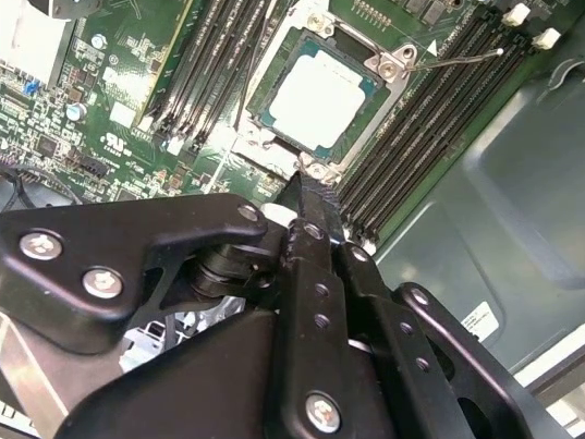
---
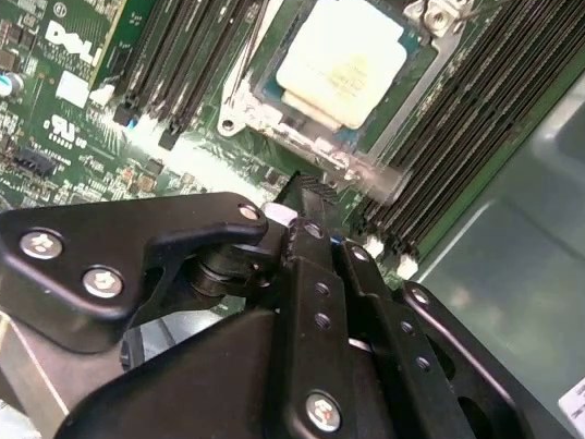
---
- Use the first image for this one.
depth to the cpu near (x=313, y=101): 0.242 m
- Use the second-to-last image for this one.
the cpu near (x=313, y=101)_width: 0.045 m
